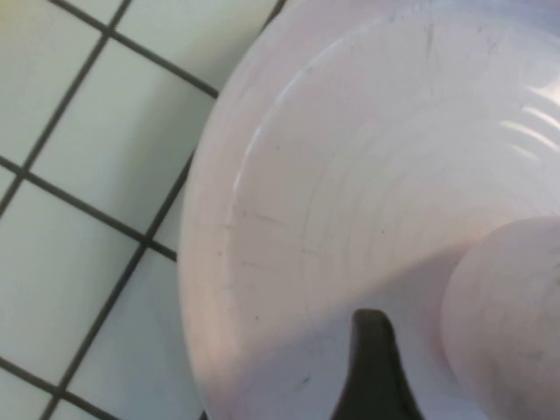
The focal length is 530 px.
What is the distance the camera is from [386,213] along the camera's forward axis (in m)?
0.178

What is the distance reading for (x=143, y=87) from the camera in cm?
19.9

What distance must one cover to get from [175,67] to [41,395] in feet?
0.411

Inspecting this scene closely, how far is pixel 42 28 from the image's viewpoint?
19.6 centimetres

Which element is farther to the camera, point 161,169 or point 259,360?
point 161,169

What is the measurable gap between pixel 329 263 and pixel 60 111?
0.365 feet

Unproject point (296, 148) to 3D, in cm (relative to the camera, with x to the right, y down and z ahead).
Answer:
(0.5, -2.2, 17.8)

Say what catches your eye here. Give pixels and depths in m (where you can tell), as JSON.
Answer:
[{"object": "cup", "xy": [507, 325]}, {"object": "plate", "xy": [332, 175], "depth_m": 0.178}]

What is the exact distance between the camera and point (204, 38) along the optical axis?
0.204 metres

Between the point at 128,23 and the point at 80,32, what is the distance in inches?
0.69

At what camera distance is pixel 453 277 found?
177 millimetres

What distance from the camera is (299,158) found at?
0.177 metres

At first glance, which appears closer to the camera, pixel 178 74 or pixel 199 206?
pixel 199 206

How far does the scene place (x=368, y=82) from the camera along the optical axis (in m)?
0.181

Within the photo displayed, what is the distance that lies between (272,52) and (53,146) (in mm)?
85

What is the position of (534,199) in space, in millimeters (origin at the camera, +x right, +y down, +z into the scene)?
(86, -5, 183)

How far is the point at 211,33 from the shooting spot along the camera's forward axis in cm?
20.4
